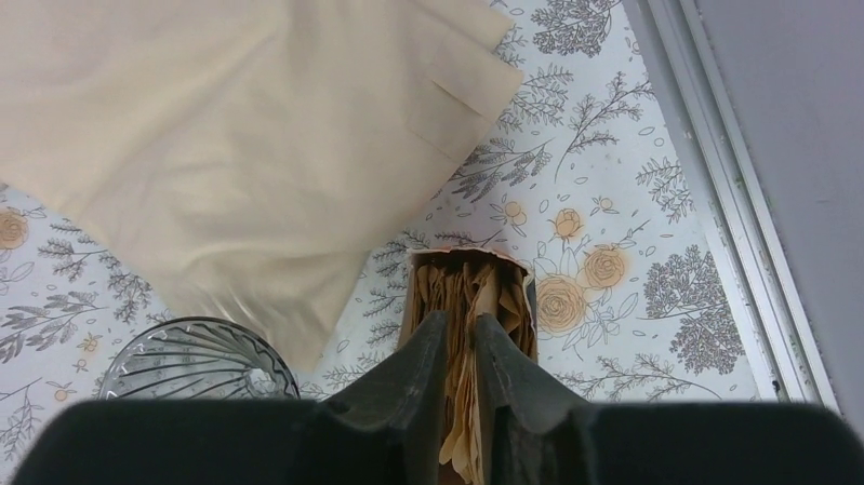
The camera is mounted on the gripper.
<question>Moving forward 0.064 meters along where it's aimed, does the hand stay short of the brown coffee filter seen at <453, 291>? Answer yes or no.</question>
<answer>no</answer>
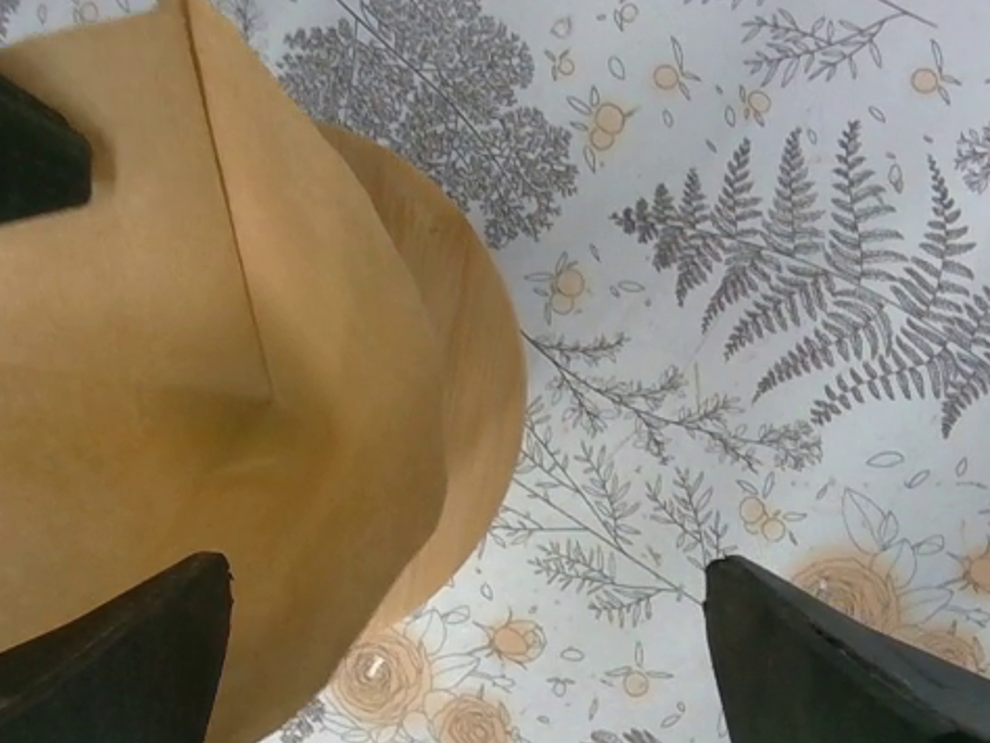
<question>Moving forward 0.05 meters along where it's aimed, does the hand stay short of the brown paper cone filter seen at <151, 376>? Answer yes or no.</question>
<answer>no</answer>
